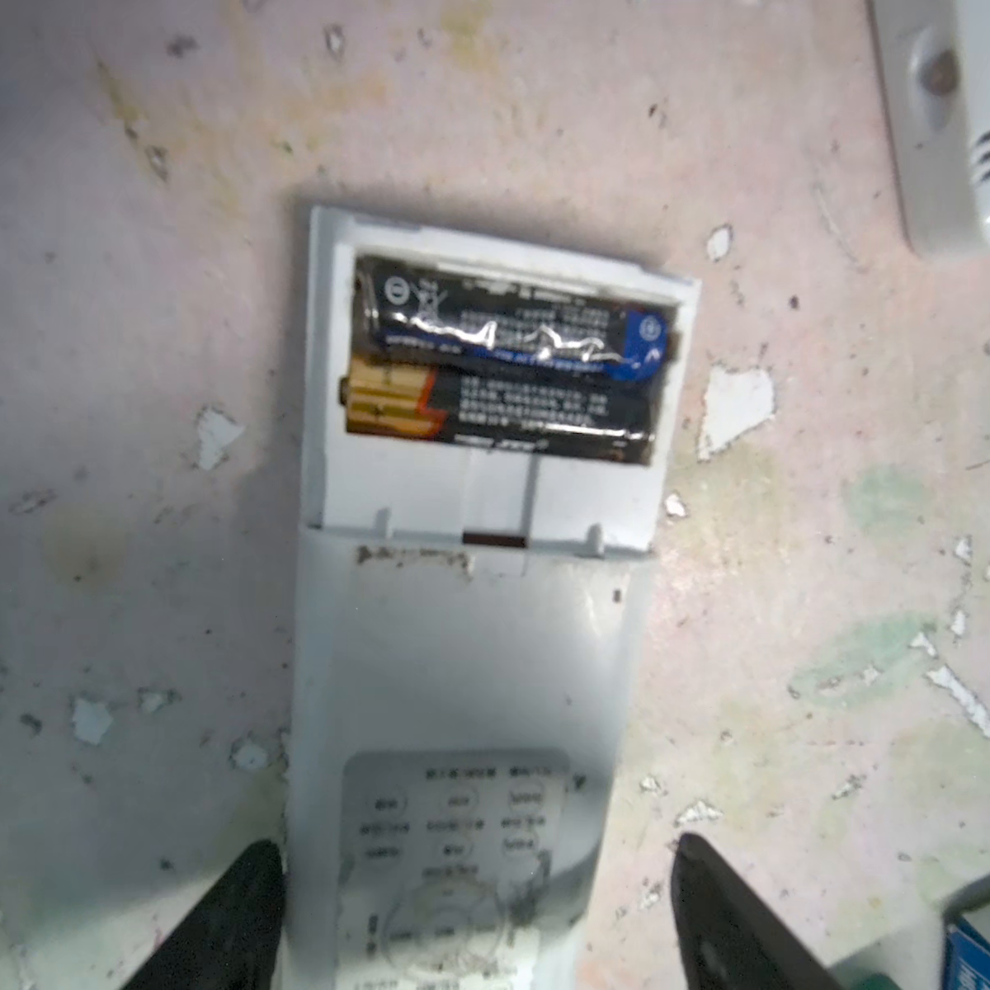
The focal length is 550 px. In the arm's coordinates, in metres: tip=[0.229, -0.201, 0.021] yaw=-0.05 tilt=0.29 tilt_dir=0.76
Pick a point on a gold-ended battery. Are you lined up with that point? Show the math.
Gold-ended battery: pixel (498, 411)
Going straight down, the gripper lands at: (467, 862)
Error right in the image ≈ 0.003 m
Error up in the image ≈ 0.070 m
Image right, in the arm's axes = (cos(yaw), sin(yaw)) = (cos(-0.05), sin(-0.05)) = (0.999, -0.050)
Image up, in the arm's axes = (-sin(yaw), cos(yaw)) = (0.050, 0.999)
Move = error right × image right + error up × image up = 0.003 × (0.999, -0.050) + 0.070 × (0.050, 0.999) = (0.006, 0.070) m
New position = tip + move = (0.229, -0.201) + (0.006, 0.070) = (0.235, -0.131) m
Distance to move = √(0.006² + 0.070²) = 0.070 m
Lined up (within 0.02 m)? 0.070 ≥ 0.02, so no
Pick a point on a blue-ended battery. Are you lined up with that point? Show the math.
Blue-ended battery: pixel (516, 331)
Going straight down, the gripper lands at: (467, 862)
Error right in the image ≈ 0.005 m
Error up in the image ≈ 0.079 m
Image right, in the arm's axes = (cos(yaw), sin(yaw)) = (cos(-0.05), sin(-0.05)) = (0.999, -0.050)
Image up, in the arm's axes = (-sin(yaw), cos(yaw)) = (0.050, 0.999)
Move = error right × image right + error up × image up = 0.005 × (0.999, -0.050) + 0.079 × (0.050, 0.999) = (0.009, 0.079) m
New position = tip + move = (0.229, -0.201) + (0.009, 0.079) = (0.238, -0.122) m
Distance to move = √(0.009² + 0.079²) = 0.080 m
Lined up (within 0.02 m)? 0.080 ≥ 0.02, so no
